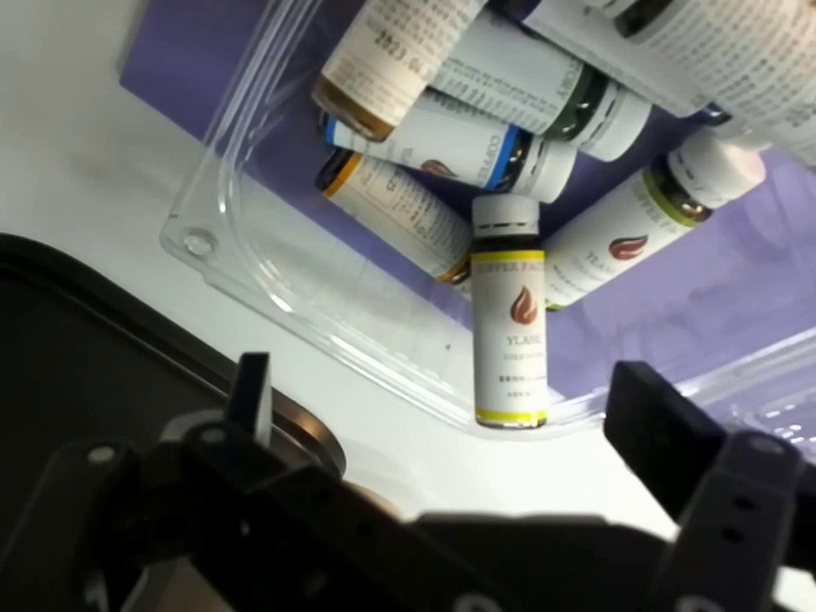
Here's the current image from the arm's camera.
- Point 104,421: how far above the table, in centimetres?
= 5.7
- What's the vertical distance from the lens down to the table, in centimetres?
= 19.2
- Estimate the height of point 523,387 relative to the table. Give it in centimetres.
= 6.2
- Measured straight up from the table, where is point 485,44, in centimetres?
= 2.6
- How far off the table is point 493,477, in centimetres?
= 0.0
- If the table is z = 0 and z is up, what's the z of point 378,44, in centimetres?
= 5.2
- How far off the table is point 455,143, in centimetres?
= 2.7
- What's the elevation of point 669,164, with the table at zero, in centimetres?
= 1.6
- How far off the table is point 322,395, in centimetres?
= 0.0
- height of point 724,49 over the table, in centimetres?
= 4.3
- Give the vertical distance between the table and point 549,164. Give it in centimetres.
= 2.3
